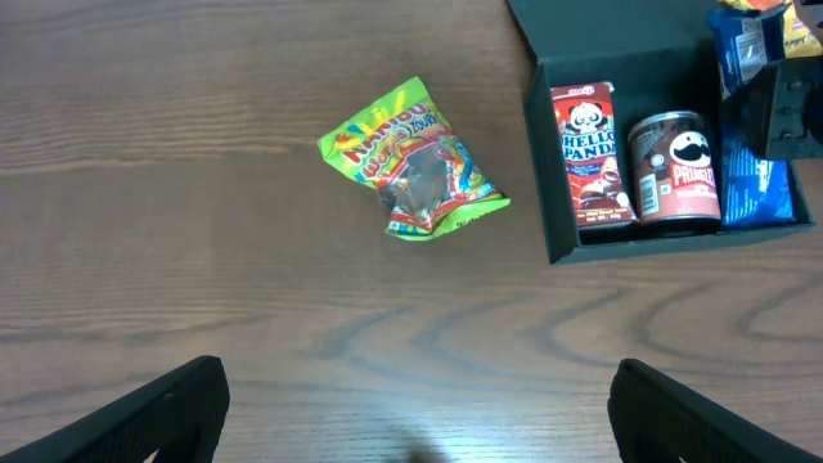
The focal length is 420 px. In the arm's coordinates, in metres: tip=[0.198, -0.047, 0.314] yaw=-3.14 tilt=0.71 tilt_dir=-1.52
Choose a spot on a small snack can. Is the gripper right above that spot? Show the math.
Small snack can: pixel (675, 184)
Going straight down, the gripper lands at: (427, 350)
Error right in the picture ≈ 0.219 m
Error up in the picture ≈ 0.144 m
Picture right, in the arm's axes = (cos(yaw), sin(yaw)) = (cos(-3.14), sin(-3.14)) = (-1.000, -0.002)
Picture up, in the arm's axes = (-sin(yaw), cos(yaw)) = (0.002, -1.000)
Move = error right · picture right + error up · picture up = 0.219 · (-1.000, -0.002) + 0.144 · (0.002, -1.000) = (-0.219, -0.144) m
Goal = tip + move = (0.198, -0.047) + (-0.219, -0.144) = (-0.021, -0.191) m
Length of the move = √((-0.219)² + (-0.144)²) = 0.262 m
Lined up (within 0.02 m)? 0.262 ≥ 0.02, so no
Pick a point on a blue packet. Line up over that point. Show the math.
Blue packet: pixel (755, 194)
Going straight down, the gripper lands at: (427, 350)
Error right in the picture ≈ 0.278 m
Error up in the picture ≈ 0.130 m
Picture right, in the arm's axes = (cos(yaw), sin(yaw)) = (cos(-3.14), sin(-3.14)) = (-1.000, -0.002)
Picture up, in the arm's axes = (-sin(yaw), cos(yaw)) = (0.002, -1.000)
Move = error right · picture right + error up · picture up = 0.278 · (-1.000, -0.002) + 0.130 · (0.002, -1.000) = (-0.278, -0.131) m
Goal = tip + move = (0.198, -0.047) + (-0.278, -0.131) = (-0.080, -0.178) m
Length of the move = √((-0.278)² + (-0.131)²) = 0.307 m
Lined up already (within 0.02 m)? 0.307 ≥ 0.02, so no
